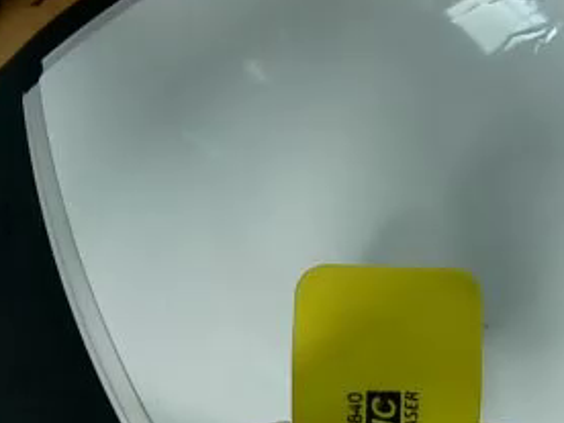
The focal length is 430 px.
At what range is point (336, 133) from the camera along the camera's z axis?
0.681ft

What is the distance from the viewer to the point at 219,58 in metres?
0.24

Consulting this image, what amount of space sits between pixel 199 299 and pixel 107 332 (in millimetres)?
58

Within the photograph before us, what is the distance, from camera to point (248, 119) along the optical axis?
0.22m

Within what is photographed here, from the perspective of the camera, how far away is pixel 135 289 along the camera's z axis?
20.9 cm

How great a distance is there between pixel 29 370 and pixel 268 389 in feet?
0.51

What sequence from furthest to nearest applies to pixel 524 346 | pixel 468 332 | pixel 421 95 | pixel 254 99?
pixel 254 99 → pixel 421 95 → pixel 524 346 → pixel 468 332

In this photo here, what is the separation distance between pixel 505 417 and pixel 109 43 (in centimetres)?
32.1

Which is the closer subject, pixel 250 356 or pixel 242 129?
pixel 250 356

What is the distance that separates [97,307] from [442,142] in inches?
7.69

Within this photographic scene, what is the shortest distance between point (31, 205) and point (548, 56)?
322 mm

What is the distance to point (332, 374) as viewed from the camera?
0.309ft

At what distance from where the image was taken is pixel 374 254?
0.19m

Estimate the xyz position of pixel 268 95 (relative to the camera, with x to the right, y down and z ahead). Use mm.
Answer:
(-9, -61, 223)

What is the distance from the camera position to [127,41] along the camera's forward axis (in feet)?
0.87

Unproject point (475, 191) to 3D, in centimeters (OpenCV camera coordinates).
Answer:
(8.8, -1.0, 18.4)

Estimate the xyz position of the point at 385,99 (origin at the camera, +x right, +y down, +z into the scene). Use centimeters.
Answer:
(5.0, -5.7, 20.7)

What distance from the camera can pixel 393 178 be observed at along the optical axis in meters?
0.19

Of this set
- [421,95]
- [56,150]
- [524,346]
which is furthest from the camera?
[56,150]

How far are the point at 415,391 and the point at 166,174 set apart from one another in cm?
17.4

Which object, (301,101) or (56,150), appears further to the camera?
(56,150)

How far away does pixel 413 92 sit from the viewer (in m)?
0.20

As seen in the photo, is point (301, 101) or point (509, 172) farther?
point (301, 101)
